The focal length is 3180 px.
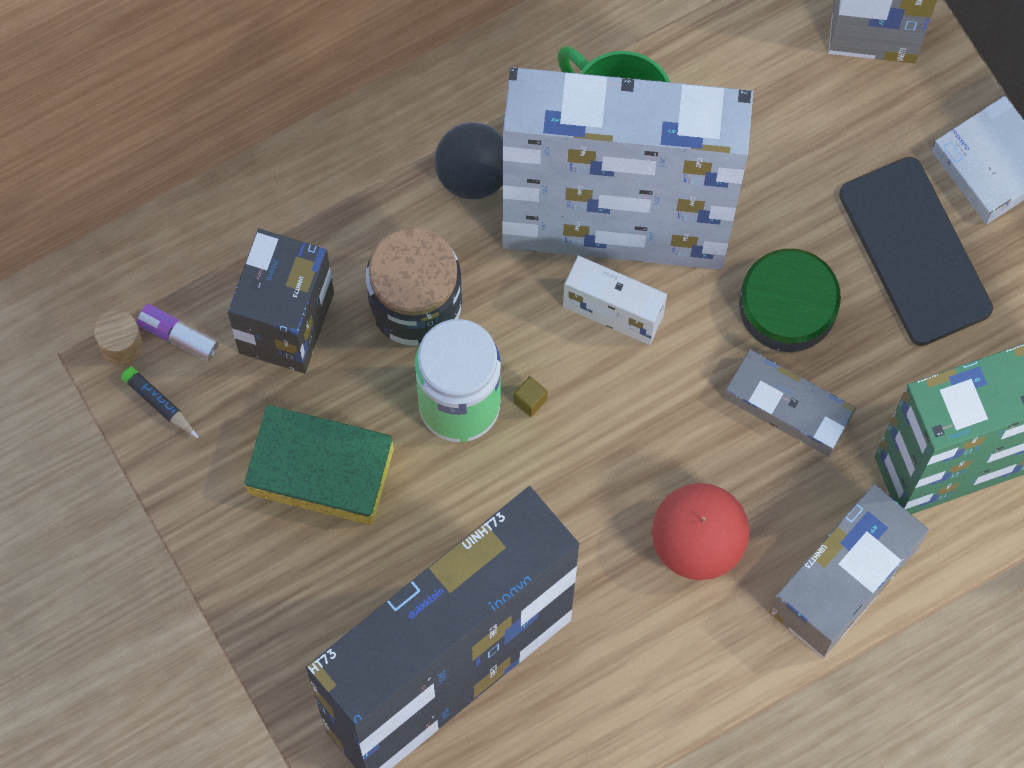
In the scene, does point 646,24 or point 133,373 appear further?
point 646,24

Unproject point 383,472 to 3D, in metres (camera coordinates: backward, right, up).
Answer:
(-2.666, -0.108, -0.074)

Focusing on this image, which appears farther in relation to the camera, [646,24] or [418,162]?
[646,24]

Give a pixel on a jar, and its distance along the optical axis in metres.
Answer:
(458,380), 2.570 metres

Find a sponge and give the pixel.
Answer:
(319, 464)

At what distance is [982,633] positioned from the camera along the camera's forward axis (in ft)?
11.306

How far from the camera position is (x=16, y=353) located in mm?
3528

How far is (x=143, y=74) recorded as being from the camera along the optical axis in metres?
3.250

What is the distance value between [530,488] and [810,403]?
0.382 m

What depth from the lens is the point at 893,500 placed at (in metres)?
2.621

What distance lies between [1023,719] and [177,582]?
927 mm

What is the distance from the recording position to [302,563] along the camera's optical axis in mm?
2678

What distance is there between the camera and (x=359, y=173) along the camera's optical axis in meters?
3.588

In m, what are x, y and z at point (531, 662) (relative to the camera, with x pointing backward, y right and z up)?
(-2.656, 0.016, -0.233)

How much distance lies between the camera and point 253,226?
3.570 meters

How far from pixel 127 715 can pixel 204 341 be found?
82.3cm

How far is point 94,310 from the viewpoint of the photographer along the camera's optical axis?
3.542m

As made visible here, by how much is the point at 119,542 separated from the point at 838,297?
1067mm

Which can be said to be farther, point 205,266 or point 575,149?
point 205,266
